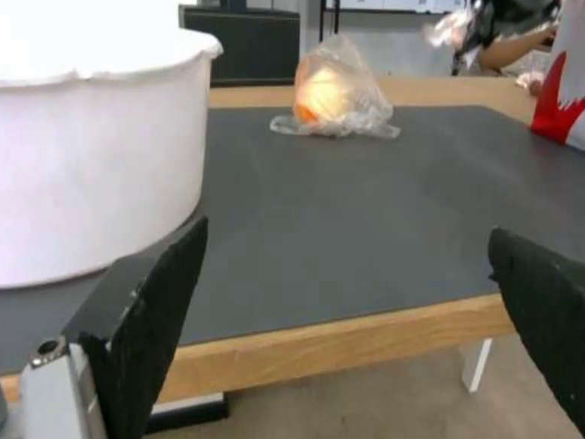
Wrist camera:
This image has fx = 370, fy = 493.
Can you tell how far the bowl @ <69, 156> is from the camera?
20.6 centimetres

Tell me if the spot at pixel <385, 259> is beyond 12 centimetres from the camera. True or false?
True

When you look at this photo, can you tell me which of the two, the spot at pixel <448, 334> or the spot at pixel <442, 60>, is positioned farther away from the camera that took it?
The spot at pixel <442, 60>

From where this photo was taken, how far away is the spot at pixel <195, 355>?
20.5 centimetres

